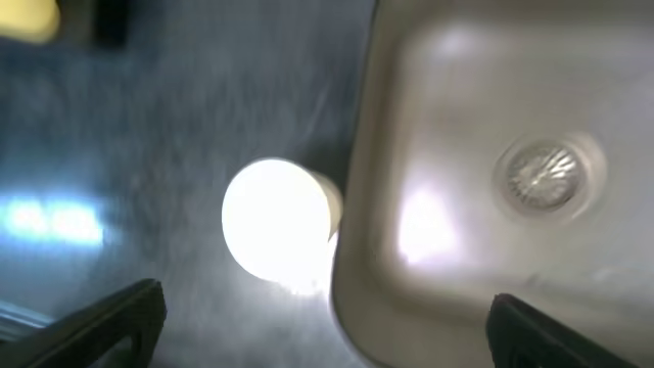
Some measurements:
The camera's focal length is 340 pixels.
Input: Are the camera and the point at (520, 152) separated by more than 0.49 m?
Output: No
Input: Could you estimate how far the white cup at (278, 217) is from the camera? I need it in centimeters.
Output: 19.4 cm
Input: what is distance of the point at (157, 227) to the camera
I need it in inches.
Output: 13.2 in
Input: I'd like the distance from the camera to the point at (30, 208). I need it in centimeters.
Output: 37.6 cm
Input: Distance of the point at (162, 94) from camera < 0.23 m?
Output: No
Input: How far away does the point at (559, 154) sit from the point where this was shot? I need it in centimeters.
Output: 24.4 cm
